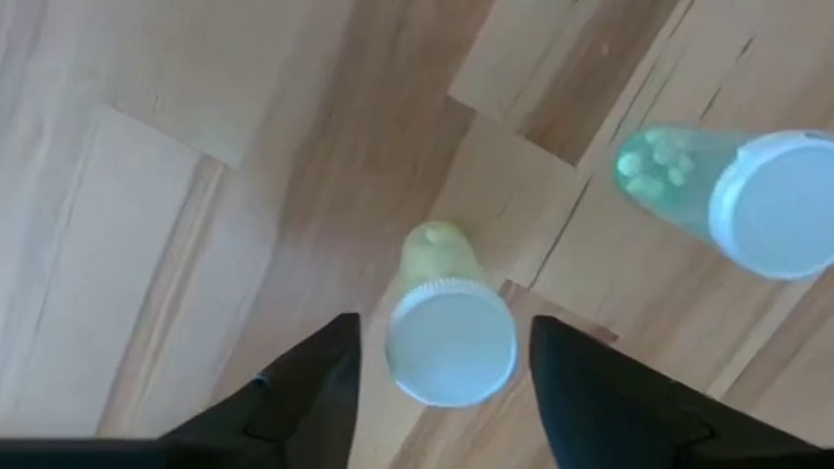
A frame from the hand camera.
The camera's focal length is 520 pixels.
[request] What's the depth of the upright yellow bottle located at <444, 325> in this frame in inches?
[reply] 4.0 inches
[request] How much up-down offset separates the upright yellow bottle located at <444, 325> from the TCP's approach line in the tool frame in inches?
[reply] 0.3 inches up
